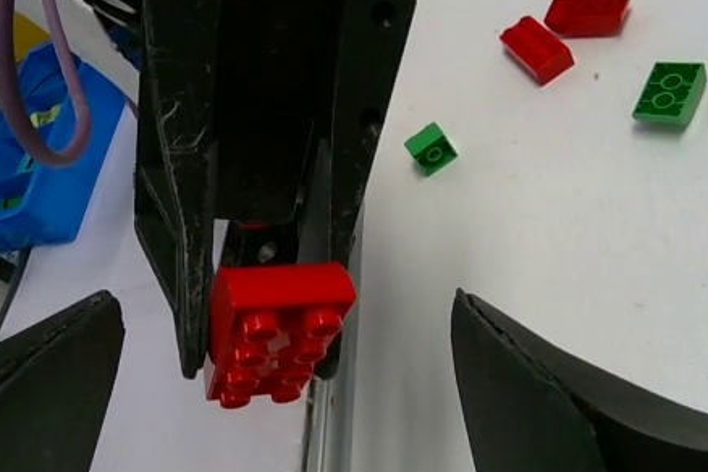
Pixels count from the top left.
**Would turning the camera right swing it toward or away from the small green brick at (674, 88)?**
toward

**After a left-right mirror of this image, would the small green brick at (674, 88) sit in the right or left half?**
left

